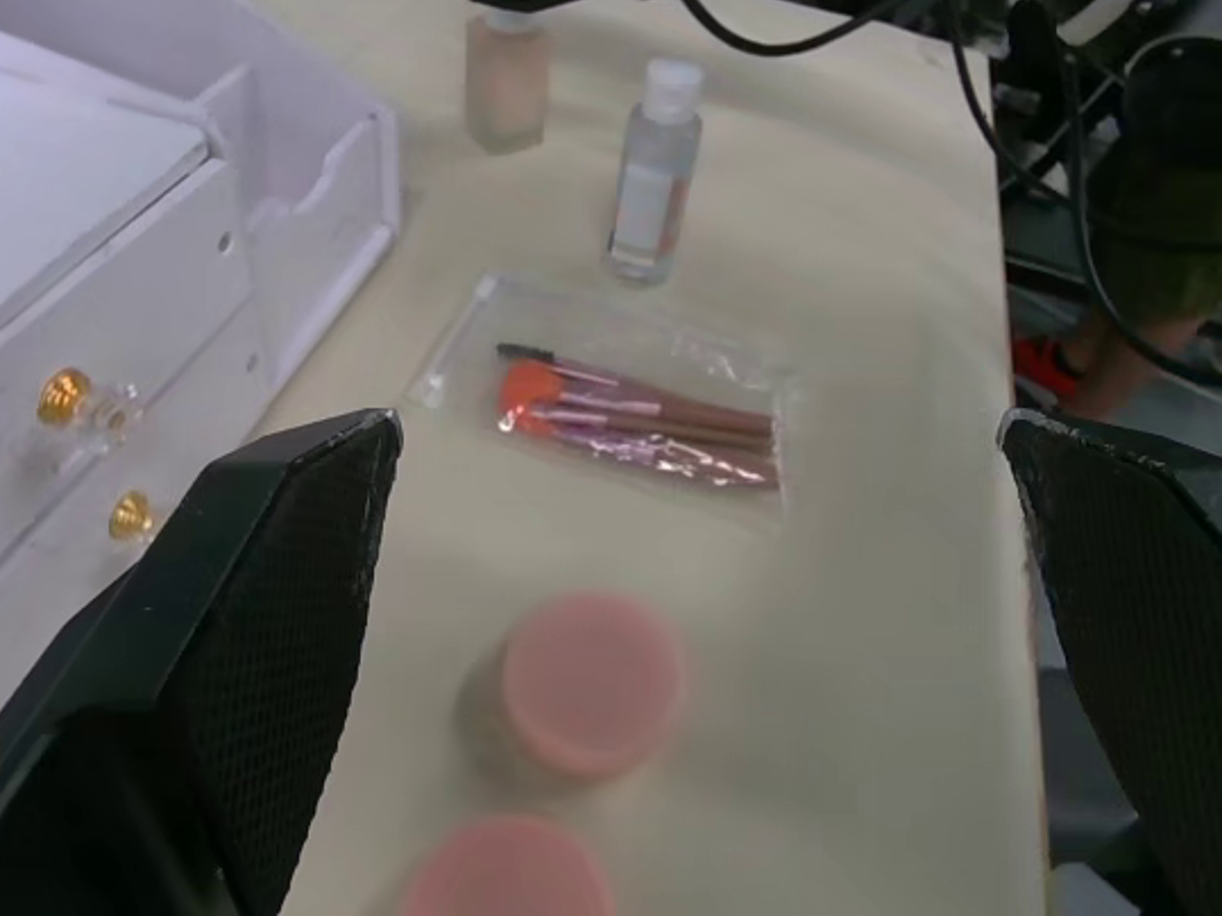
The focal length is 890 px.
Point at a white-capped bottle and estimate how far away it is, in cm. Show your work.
Pixel: (663, 132)
Edges: (622, 164), (691, 178)
Span in the image = √((691 − 622)² + (178 − 164)²) = 70 px
Physical span ≈ 3.1 cm
Depth = focal length × physical span ÷ span in the image = 890 × 3.1 ÷ 70 = 39.4 cm
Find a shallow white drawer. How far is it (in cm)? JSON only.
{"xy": [130, 316], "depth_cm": 22.7}
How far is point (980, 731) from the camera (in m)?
0.287
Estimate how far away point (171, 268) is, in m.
0.239
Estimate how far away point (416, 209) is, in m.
0.454
